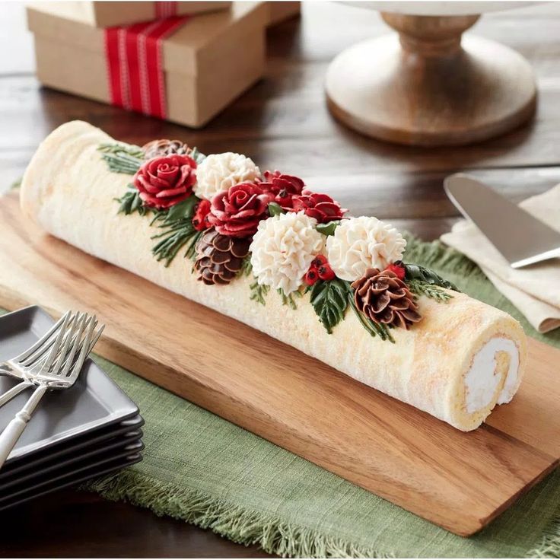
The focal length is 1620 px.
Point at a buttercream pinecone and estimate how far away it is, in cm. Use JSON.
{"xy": [385, 299], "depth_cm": 108.0}
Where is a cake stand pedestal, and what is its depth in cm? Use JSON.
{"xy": [431, 84], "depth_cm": 150.3}
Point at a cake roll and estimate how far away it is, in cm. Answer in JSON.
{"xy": [279, 265], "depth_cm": 111.2}
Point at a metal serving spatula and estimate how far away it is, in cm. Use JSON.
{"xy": [503, 222], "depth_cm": 129.0}
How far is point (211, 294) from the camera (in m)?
1.17
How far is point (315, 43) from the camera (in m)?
1.67
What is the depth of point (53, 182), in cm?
125.6
